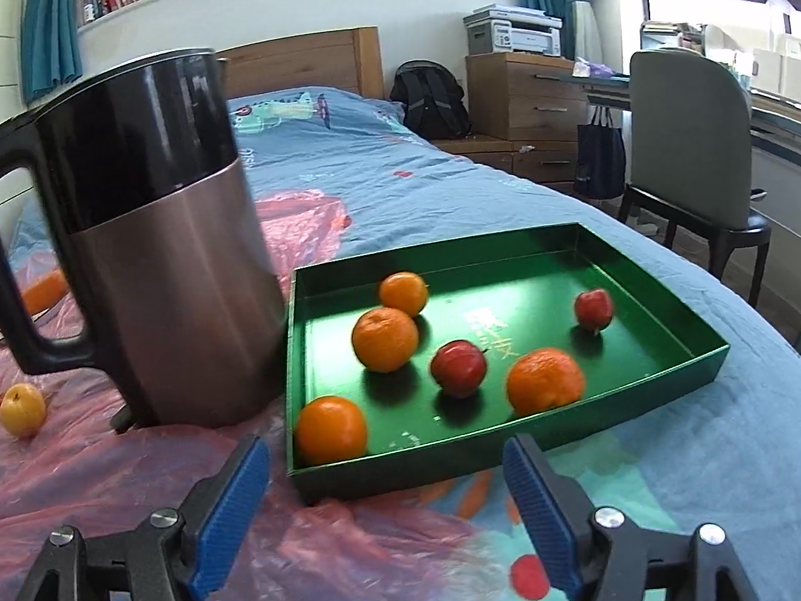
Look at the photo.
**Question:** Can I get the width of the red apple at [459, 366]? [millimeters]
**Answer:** 32 millimeters

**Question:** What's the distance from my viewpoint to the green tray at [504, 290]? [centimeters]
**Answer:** 33 centimeters

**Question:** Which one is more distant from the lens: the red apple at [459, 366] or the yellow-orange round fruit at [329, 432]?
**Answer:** the red apple

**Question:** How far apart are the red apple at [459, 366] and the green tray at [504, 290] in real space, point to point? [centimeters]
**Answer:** 13 centimeters

